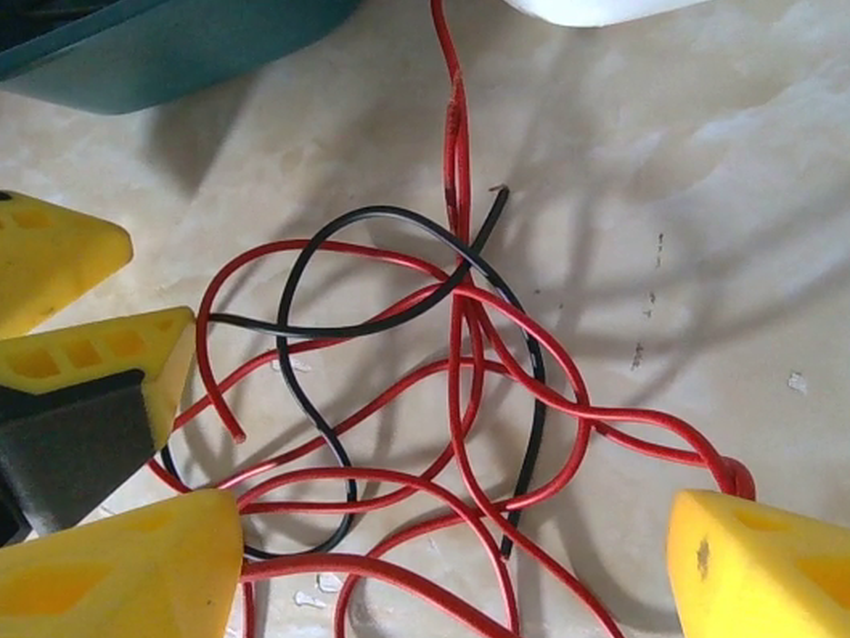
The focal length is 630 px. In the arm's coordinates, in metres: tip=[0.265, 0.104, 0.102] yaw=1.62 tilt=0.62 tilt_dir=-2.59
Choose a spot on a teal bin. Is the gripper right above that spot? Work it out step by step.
Teal bin: at (222, 10)
Where the gripper would land: (558, 431)
Offset right in the image ≈ -0.076 m
Offset up in the image ≈ 0.113 m
Image right, in the arm's axes = (cos(yaw), sin(yaw)) = (cos(1.62), sin(1.62)) = (-0.049, 0.999)
Image up, in the arm's axes = (-sin(yaw), cos(yaw)) = (-0.999, -0.049)
Move = offset right · image right + offset up · image up = -0.076 · (-0.049, 0.999) + 0.113 · (-0.999, -0.049) = (-0.109, -0.081) m
Goal = tip + move = (0.265, 0.104) + (-0.109, -0.081) = (0.156, 0.023) m
Length of the move = √((-0.109)² + (-0.081)²) = 0.136 m
Lined up (within 0.02 m)? 0.136 ≥ 0.02, so no
